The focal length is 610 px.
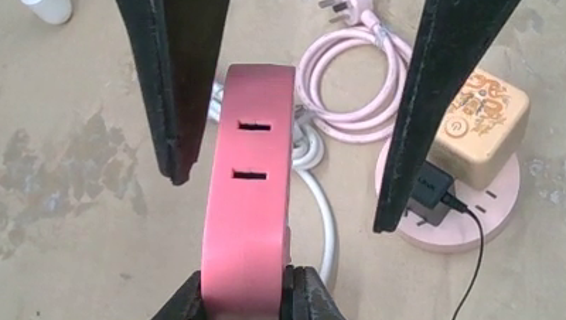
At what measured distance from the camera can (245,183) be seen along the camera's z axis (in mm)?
129

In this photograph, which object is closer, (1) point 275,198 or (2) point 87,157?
(1) point 275,198

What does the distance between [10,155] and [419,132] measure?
55.1 centimetres

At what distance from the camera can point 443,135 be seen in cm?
38.1

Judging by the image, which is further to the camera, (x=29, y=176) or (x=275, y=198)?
(x=29, y=176)

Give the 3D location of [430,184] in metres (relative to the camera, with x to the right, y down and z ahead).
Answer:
(0.093, 0.016, 0.382)

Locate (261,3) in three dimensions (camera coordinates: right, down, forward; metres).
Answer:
(-0.020, -0.142, 0.560)

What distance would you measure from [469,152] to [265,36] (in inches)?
9.52

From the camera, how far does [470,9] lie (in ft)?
0.325

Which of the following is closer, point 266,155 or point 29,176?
point 266,155

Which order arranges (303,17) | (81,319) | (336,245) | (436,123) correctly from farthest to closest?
(303,17) > (81,319) > (336,245) > (436,123)

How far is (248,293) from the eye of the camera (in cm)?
12.3

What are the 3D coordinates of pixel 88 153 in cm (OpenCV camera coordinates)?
(-17.8, -0.6, 55.9)

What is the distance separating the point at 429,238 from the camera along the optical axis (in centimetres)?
42.2

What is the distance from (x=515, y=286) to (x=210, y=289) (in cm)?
35.4

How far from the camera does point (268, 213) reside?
0.127 m

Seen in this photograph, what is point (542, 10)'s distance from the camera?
482 millimetres

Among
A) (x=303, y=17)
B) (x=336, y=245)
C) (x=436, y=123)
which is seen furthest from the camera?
(x=303, y=17)

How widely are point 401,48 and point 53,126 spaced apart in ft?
1.087

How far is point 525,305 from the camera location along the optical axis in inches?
16.35

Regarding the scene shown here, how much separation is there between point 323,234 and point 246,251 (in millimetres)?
353

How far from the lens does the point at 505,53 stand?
0.480 m

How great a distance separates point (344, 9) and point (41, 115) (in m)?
0.307
